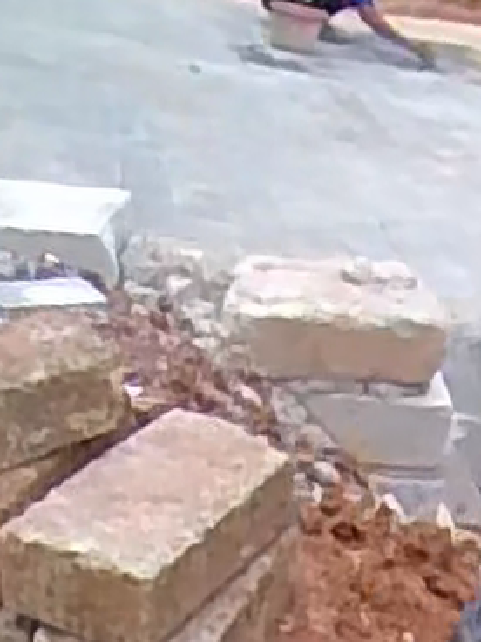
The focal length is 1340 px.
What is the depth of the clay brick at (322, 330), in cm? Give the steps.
Endpoints: (222, 315), (450, 327)
Real size ≈ 30.5 cm
Size in the image = √((450 − 222)² + (327 − 315)²) = 228 px
Distance from the camera = focal length × real size / size in the image = 1340 × 30.5 / 228 = 179.3 cm
